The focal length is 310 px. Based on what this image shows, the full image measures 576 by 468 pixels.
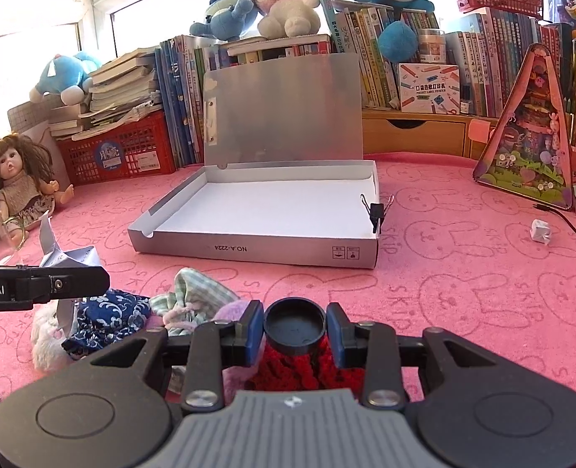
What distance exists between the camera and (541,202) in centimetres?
36.4

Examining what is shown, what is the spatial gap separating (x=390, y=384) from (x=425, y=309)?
0.207 metres

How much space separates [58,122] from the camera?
24.66 inches

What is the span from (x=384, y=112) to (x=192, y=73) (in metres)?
0.393

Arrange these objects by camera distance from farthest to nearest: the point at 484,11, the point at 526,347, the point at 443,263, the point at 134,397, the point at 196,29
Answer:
the point at 196,29, the point at 484,11, the point at 443,263, the point at 526,347, the point at 134,397

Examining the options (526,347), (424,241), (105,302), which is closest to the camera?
(526,347)

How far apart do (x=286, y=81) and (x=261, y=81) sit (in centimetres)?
4.9

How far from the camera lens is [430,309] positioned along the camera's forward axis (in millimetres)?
242

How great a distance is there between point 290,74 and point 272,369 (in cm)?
52.1

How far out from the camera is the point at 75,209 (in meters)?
0.558

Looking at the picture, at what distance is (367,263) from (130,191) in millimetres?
516

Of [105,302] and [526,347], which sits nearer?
[526,347]

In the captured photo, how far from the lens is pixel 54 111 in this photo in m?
0.615

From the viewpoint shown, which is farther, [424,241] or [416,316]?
[424,241]

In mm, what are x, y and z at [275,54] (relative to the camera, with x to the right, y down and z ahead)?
(-27, -356, 544)

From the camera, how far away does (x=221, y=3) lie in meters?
0.547

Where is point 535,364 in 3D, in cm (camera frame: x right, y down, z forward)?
(19.0, 10.1, 16.8)

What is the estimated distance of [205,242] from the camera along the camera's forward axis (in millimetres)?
329

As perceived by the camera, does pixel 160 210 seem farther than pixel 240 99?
No

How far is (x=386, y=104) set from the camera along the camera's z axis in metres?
0.574

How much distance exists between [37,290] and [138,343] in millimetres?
83

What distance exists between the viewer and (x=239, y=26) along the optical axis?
0.551 m

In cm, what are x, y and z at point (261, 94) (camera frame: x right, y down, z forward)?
(-5.3, -26.6, 55.4)
